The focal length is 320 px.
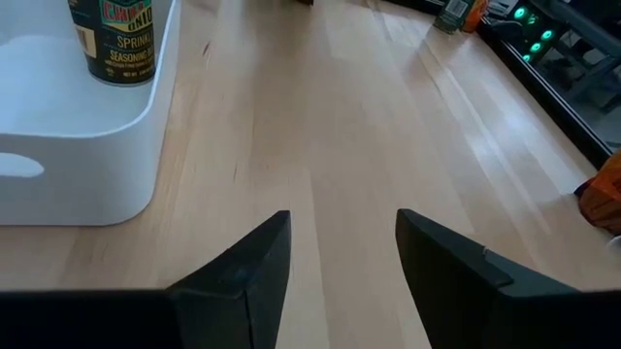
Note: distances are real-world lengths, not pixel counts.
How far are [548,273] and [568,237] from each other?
0.062 meters

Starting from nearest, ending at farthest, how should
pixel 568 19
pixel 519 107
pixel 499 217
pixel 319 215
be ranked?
pixel 319 215
pixel 499 217
pixel 519 107
pixel 568 19

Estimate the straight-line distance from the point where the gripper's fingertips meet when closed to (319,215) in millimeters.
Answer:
120

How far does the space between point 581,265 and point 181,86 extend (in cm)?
38.3

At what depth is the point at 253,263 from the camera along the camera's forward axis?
2.73 inches

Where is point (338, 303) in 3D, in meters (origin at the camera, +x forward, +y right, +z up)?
(0.191, 0.018, -0.079)

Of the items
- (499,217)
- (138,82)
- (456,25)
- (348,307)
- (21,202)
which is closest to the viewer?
(21,202)

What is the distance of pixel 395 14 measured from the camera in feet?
1.804

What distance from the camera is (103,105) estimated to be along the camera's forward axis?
0.233 m

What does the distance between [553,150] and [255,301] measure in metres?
0.461

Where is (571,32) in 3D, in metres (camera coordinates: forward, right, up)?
(2.640, 2.225, 1.191)

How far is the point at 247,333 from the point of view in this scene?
0.061 meters

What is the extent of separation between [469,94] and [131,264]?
0.434 metres

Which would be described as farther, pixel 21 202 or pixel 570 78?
pixel 570 78

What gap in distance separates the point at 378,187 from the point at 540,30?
330.4 centimetres

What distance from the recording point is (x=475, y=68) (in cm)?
49.4

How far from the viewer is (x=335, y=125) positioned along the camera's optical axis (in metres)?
0.300

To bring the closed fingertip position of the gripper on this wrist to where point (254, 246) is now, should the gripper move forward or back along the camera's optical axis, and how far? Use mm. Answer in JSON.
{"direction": "back", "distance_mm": 32}

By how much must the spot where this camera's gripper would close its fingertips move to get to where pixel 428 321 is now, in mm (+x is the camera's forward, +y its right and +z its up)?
(-25, 22, -21)

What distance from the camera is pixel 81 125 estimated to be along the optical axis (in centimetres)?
21.6

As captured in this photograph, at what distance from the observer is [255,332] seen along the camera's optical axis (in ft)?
0.215

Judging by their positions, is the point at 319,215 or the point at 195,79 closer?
the point at 319,215

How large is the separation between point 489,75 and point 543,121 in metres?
0.108

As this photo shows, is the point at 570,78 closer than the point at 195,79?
No

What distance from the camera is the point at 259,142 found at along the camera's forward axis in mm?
258

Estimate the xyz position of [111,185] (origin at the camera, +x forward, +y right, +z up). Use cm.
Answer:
(15.6, -9.9, -0.6)

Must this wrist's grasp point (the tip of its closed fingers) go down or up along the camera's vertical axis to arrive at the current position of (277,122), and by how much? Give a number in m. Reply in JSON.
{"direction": "up", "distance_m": 0.064}
